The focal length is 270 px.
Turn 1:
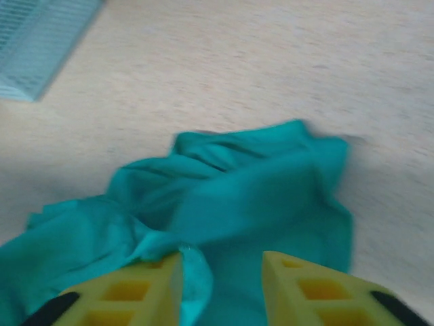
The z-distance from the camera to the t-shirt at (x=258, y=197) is 226 mm.
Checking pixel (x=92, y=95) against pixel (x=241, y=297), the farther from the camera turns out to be pixel (x=92, y=95).
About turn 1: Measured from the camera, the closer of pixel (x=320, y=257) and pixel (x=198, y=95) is pixel (x=320, y=257).
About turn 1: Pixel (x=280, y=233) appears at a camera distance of 229 mm.
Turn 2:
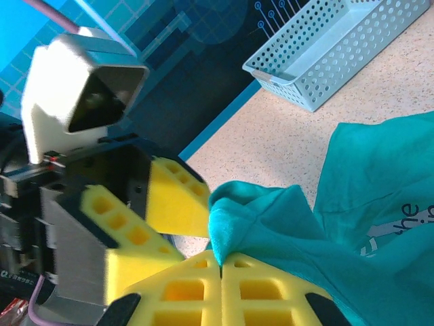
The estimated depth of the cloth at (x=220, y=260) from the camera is 80 mm.
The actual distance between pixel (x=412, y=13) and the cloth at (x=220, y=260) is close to 566 mm.
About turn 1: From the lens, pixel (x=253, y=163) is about 235 mm away.
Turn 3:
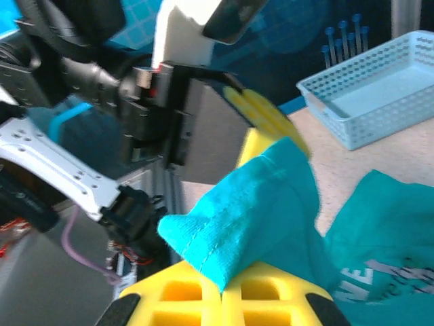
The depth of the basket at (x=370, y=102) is 604 mm.
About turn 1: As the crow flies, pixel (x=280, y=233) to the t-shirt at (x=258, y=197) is 37 mm.
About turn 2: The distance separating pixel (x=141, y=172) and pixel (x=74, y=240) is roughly 72 mm.
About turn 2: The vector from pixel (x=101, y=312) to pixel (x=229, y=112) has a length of 539 mm.
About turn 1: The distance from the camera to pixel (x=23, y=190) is 392 mm.
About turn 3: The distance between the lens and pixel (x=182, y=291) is 73 mm.
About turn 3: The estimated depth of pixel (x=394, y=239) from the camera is 359 mm.
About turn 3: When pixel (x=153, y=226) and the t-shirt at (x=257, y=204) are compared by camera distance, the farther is pixel (x=153, y=226).
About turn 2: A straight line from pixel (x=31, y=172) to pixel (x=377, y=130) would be 377 mm long.
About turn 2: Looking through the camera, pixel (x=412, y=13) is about 444 mm away.
